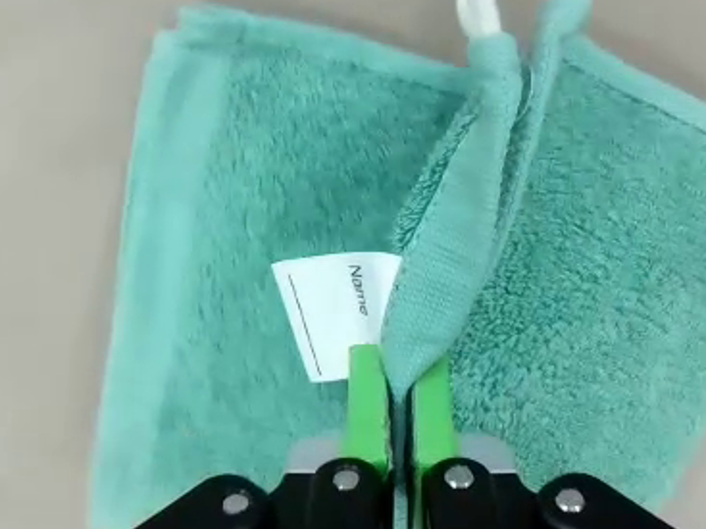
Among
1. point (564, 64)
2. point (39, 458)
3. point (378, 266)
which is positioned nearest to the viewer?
point (378, 266)

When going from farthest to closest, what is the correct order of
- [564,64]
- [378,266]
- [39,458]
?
[39,458] > [564,64] > [378,266]

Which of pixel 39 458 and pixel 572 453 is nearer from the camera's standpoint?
pixel 572 453

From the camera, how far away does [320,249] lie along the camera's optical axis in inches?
7.90

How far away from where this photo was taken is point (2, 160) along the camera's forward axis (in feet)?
0.67

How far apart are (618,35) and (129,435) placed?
198mm

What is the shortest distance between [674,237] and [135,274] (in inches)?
6.29

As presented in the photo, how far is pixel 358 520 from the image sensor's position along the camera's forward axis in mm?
98

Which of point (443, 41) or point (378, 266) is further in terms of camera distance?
point (443, 41)

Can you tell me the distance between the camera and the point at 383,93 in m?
0.19

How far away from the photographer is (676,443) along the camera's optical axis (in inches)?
8.44

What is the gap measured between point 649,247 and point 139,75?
0.515ft

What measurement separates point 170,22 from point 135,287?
0.08m

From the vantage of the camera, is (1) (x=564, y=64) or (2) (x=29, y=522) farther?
(2) (x=29, y=522)

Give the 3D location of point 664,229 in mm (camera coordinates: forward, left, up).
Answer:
(187, -89, 9)

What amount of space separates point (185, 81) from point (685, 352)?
0.17 metres

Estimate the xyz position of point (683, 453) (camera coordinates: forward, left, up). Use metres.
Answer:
(0.221, -0.115, -0.068)

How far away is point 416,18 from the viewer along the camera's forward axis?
18.8 cm

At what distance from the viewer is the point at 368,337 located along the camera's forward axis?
14.6 centimetres

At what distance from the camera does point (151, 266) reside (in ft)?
0.67

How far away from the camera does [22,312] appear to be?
0.22 metres

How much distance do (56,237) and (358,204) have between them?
0.321ft

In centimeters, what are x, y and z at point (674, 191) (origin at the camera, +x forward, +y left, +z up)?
(18.7, -9.3, 2.0)
